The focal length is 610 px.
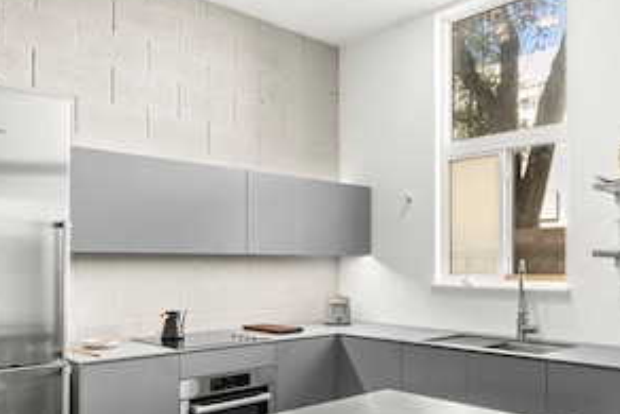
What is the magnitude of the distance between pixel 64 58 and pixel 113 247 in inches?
42.4

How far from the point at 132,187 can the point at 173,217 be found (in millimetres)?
289

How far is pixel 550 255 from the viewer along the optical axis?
3524mm

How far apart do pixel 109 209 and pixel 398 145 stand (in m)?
2.09

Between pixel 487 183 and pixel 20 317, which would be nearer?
pixel 20 317

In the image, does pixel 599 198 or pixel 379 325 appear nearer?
pixel 599 198

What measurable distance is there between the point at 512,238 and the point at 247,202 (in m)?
1.68

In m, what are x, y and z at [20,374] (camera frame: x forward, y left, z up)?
(2.49, 1.19, -0.70)

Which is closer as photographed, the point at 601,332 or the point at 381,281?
the point at 601,332

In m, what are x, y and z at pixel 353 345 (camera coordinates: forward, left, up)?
(3.73, -0.28, -0.87)

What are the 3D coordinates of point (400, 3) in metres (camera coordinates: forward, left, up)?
(4.13, -0.60, 1.32)

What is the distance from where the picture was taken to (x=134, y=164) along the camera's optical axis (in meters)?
3.39

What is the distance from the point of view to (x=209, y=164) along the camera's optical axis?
3857mm

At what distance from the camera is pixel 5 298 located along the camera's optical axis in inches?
97.4

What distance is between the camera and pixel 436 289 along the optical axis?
404 cm

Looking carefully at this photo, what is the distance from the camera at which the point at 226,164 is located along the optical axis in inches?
163

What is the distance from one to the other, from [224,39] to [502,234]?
7.30 feet

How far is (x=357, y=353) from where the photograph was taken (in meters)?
3.69

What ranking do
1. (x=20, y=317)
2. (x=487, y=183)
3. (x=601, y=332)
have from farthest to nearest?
(x=487, y=183) → (x=601, y=332) → (x=20, y=317)

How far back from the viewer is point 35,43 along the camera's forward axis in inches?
132

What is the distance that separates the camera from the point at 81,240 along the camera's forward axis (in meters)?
3.13

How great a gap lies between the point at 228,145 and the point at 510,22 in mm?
1982

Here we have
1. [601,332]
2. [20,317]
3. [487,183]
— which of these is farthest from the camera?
[487,183]
